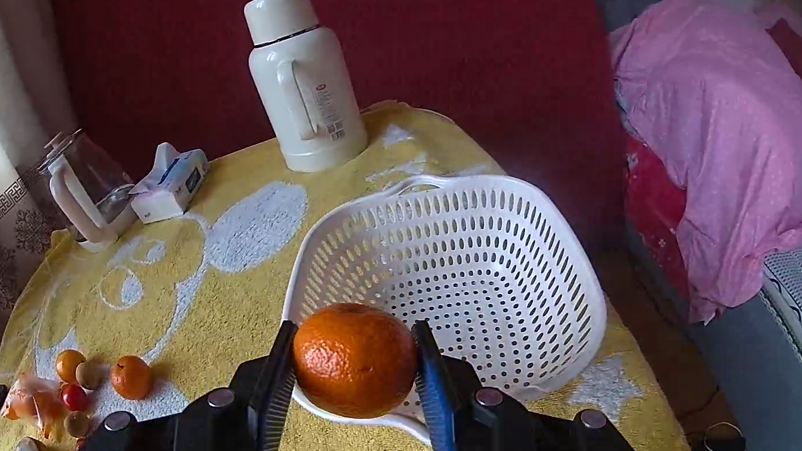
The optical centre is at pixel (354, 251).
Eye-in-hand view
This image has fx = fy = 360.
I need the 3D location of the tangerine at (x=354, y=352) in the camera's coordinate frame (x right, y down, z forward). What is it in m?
(0.001, 0.030, 0.094)
